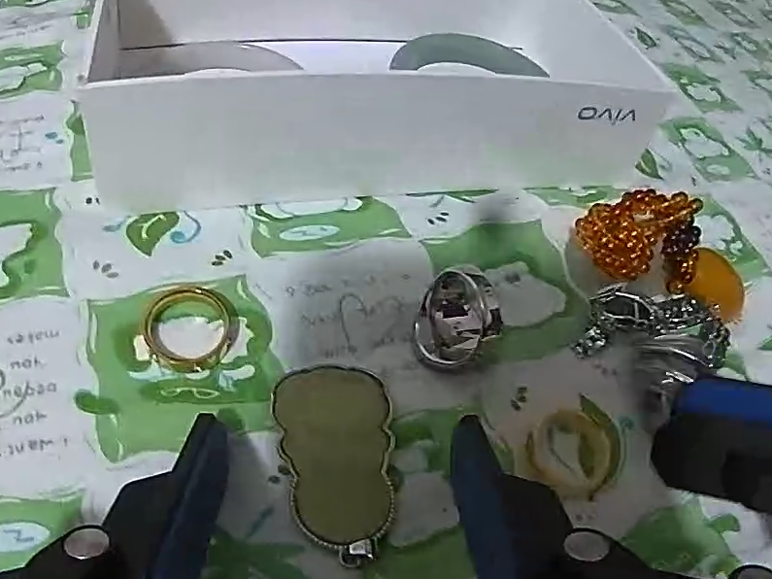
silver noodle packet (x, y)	not in this picture
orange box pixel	no orange box in view
